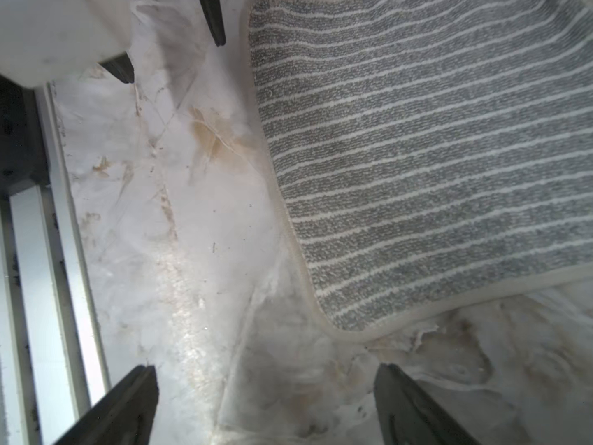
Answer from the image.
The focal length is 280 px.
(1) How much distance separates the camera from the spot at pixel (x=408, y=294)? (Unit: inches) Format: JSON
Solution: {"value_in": 6}
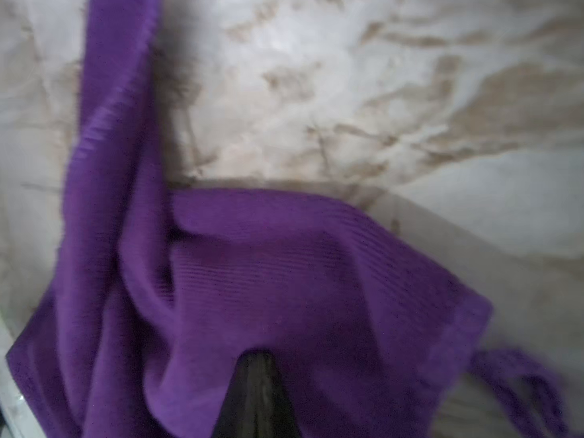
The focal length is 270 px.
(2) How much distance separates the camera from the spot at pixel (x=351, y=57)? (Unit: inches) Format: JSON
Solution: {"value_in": 3}
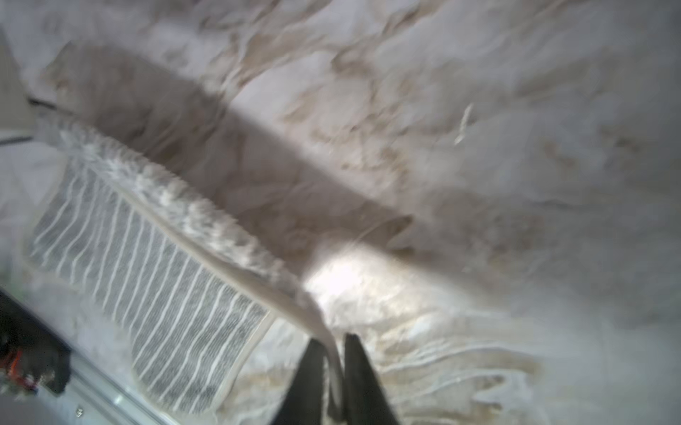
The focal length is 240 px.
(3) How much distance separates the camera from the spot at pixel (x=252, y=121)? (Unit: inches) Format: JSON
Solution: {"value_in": 6}
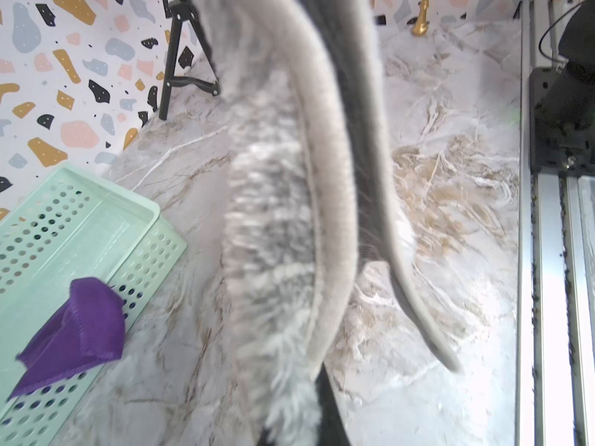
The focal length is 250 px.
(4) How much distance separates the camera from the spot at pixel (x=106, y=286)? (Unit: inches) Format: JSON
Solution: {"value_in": 11}
